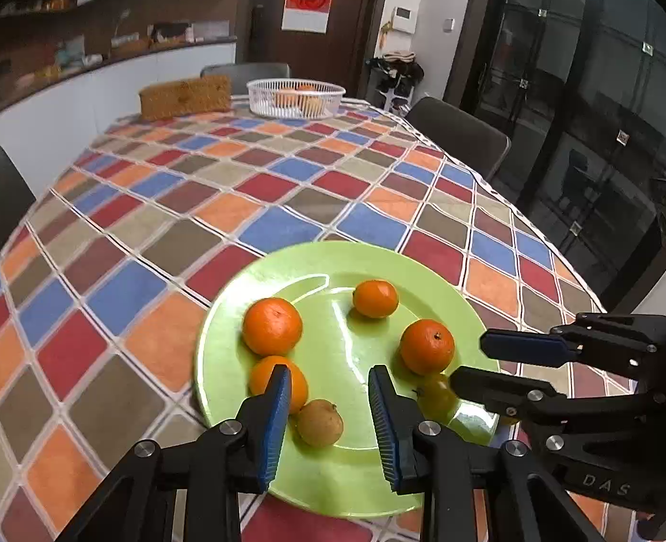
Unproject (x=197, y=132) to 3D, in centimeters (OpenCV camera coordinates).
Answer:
(-28.4, -30.0, 52.7)

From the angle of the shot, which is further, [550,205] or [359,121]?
[550,205]

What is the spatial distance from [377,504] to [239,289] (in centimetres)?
17.2

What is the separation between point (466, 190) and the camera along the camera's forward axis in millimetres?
479

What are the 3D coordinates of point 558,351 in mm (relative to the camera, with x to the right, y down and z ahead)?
(120, 39, 117)

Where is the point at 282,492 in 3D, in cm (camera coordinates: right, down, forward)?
(-2.6, 11.1, 11.7)

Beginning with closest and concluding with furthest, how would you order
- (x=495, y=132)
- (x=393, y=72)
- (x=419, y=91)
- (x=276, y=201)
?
(x=276, y=201) → (x=495, y=132) → (x=393, y=72) → (x=419, y=91)

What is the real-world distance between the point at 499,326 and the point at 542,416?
191mm

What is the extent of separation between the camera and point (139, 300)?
0.212 m

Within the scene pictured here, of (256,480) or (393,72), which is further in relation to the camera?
(393,72)

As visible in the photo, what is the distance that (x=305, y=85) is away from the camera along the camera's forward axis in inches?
29.19

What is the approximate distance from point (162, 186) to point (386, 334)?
13.85 inches

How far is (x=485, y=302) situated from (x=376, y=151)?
37.9 cm

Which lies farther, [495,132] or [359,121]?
[359,121]

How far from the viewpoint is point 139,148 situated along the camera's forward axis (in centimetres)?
46.3

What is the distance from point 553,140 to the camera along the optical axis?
985 mm

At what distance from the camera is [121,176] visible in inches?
14.69

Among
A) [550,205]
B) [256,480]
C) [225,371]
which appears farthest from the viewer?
[550,205]

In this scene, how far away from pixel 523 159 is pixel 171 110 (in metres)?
1.572

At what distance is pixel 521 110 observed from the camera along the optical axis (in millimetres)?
1165

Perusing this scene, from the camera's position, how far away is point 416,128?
74.1 centimetres

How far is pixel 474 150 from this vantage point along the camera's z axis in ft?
1.903

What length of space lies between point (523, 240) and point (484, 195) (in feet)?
0.430
